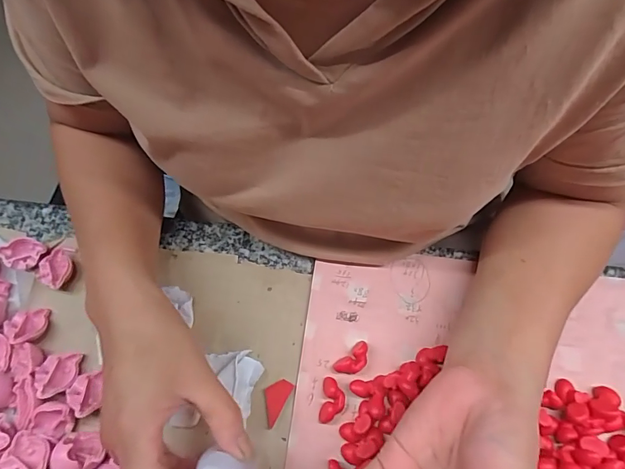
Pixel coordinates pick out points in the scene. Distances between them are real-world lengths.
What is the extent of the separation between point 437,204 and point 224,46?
157 millimetres

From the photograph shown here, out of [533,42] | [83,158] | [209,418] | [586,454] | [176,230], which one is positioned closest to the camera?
[533,42]

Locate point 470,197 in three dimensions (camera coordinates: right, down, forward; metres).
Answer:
(0.100, -0.023, 0.259)

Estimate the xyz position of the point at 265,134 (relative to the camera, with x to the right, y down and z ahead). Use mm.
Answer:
(-29, -63, 256)

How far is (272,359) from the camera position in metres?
0.33

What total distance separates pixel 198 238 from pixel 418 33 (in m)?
0.26

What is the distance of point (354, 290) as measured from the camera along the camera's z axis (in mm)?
349

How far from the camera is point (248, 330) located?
0.34 m

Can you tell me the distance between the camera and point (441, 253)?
1.195 ft

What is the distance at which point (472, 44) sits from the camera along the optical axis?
0.651ft

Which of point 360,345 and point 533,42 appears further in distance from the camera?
point 360,345

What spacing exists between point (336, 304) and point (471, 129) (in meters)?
0.18

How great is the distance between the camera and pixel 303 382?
31.8cm

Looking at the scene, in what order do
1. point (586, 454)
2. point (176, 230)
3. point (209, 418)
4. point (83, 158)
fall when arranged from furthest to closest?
point (176, 230), point (83, 158), point (586, 454), point (209, 418)

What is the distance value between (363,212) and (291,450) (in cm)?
18.0

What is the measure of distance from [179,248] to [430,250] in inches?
8.92

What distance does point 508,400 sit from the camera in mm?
224

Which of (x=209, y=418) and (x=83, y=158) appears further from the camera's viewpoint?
(x=83, y=158)

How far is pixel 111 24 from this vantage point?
22.3 centimetres

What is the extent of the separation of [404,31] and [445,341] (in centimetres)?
23.7

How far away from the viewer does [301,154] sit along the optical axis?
0.26 meters

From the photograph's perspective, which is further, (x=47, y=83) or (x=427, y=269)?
(x=427, y=269)

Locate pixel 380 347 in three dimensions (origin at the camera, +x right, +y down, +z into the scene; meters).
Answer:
(0.055, 0.090, 0.330)
